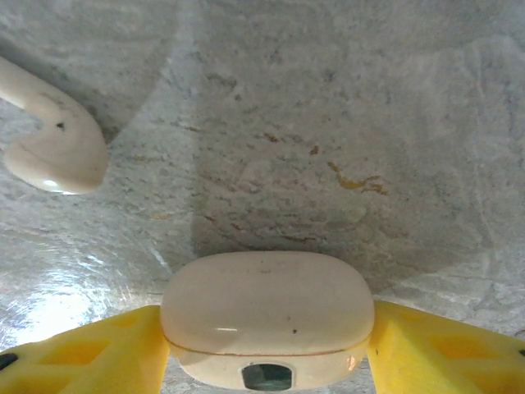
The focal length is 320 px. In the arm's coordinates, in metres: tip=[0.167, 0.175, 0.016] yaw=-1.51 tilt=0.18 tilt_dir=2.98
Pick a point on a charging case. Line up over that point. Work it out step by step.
Charging case: pixel (254, 320)
Where the gripper would land: (267, 318)
Error right in the image ≈ -0.003 m
Error up in the image ≈ 0.019 m
Image right, in the arm's axes = (cos(yaw), sin(yaw)) = (cos(-1.51), sin(-1.51)) = (0.061, -0.998)
Image up, in the arm's axes = (-sin(yaw), cos(yaw)) = (0.998, 0.061)
Move = error right * image right + error up * image up = -0.003 * (0.061, -0.998) + 0.019 * (0.998, 0.061) = (0.019, 0.004) m
Goal = tip + move = (0.167, 0.175) + (0.019, 0.004) = (0.186, 0.179) m
Length of the move = sqrt(0.019^2 + 0.004^2) = 0.019 m
Lined up before moving (within 0.02 m)? 0.019 < 0.02, so yes
